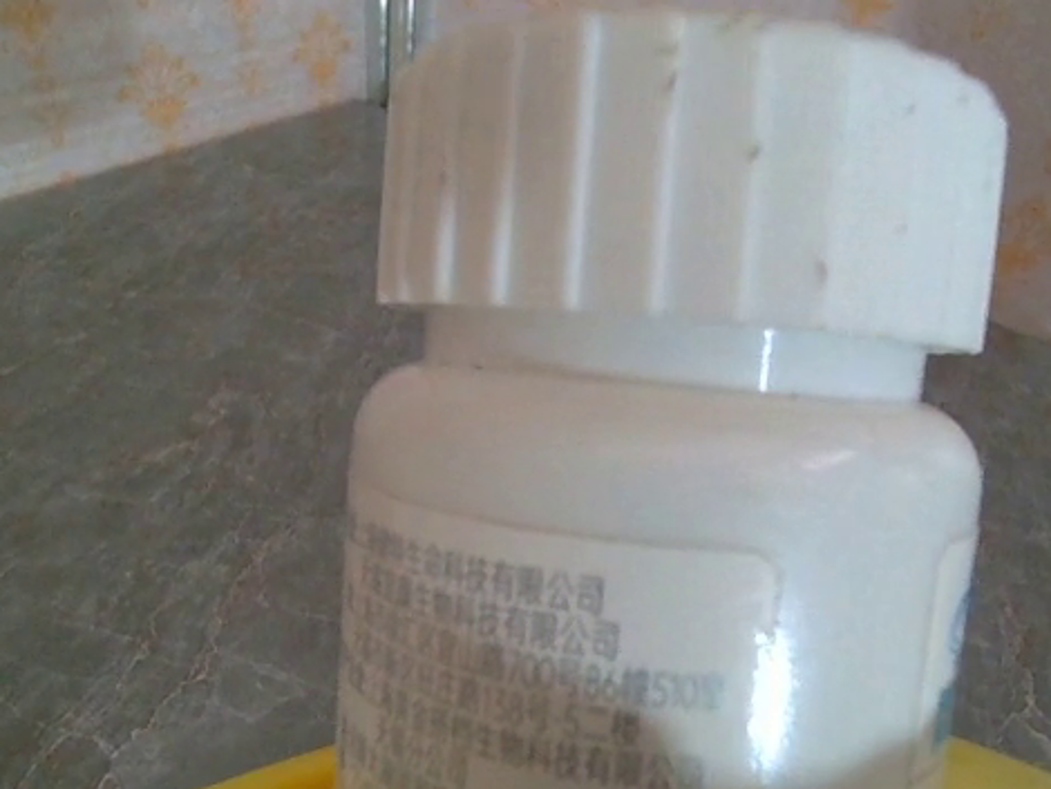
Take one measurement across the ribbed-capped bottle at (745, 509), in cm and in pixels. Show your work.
Real span ≈ 4.4 cm
Edge pixels: (350, 482), (977, 526)
Span in the image = sqrt((977 - 350)^2 + (526 - 482)^2) = 629 px
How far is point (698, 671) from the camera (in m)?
0.053
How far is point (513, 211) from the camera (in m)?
0.056
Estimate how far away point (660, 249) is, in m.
0.053
